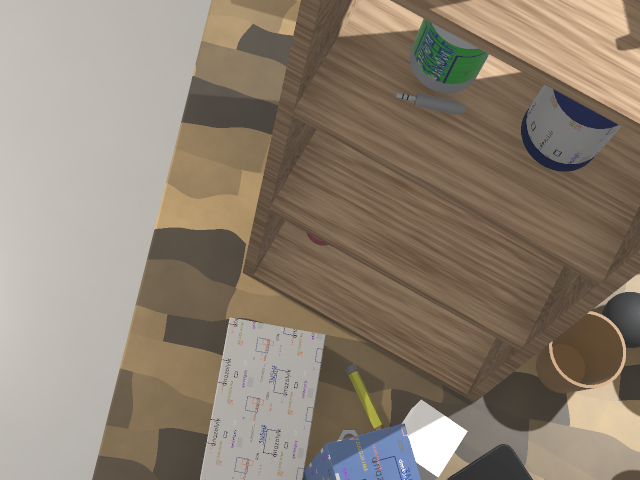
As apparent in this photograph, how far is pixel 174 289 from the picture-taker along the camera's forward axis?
1279mm

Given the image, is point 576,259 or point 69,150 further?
point 69,150

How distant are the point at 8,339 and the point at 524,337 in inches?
39.04

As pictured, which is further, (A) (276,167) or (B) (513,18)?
(A) (276,167)

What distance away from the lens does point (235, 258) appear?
1296 millimetres

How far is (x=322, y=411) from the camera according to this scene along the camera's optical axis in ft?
4.132

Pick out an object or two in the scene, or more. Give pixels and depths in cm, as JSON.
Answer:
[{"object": "plug", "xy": [434, 103], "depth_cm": 89.3}, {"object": "pencil", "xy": [364, 397], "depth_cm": 125.9}]

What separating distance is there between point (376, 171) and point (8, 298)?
92.2 centimetres

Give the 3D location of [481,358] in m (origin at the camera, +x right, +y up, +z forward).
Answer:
(0.161, -0.118, 1.282)

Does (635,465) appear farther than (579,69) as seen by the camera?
Yes

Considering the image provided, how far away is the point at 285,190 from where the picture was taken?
3.579 ft

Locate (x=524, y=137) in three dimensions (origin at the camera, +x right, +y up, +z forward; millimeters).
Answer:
(142, 71, 897)

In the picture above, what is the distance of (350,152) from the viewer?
43.63 inches

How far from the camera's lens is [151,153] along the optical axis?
77.18 inches

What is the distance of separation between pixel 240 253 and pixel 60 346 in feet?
2.116

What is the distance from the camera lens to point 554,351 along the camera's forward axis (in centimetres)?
130.1

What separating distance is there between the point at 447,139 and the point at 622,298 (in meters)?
0.459

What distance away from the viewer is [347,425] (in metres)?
1.258
